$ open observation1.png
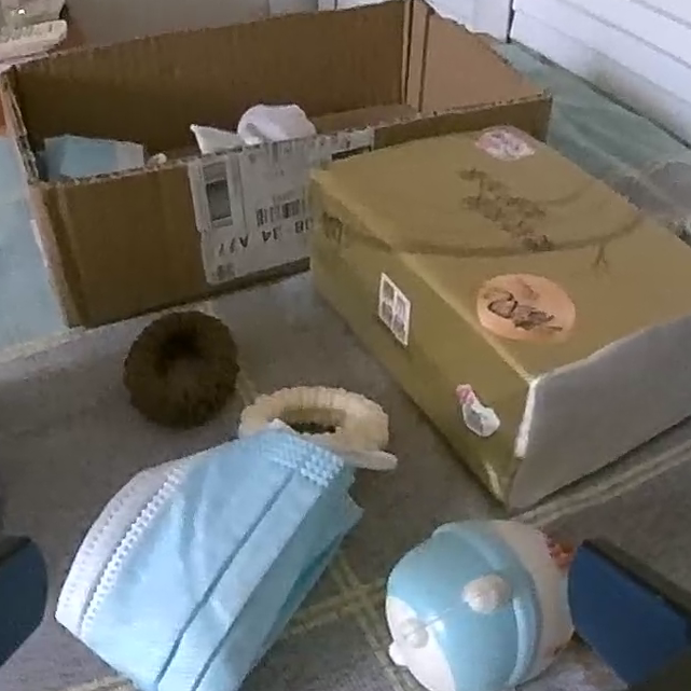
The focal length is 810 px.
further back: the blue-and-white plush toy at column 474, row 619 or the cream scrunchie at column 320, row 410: the cream scrunchie
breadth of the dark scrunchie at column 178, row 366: 4.1 centimeters
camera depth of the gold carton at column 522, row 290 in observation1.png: 23.3 centimeters
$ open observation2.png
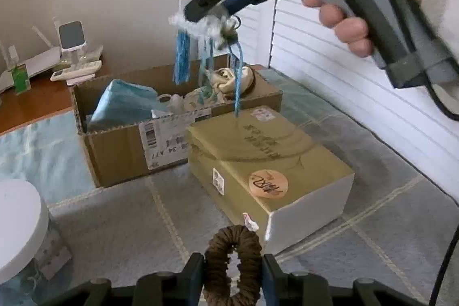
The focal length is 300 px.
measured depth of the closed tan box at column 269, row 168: 23.5 centimeters
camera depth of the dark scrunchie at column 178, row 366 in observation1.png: 29.2 centimeters
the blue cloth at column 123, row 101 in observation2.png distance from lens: 27.6 centimeters
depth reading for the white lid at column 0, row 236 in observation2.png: 16.3 centimeters
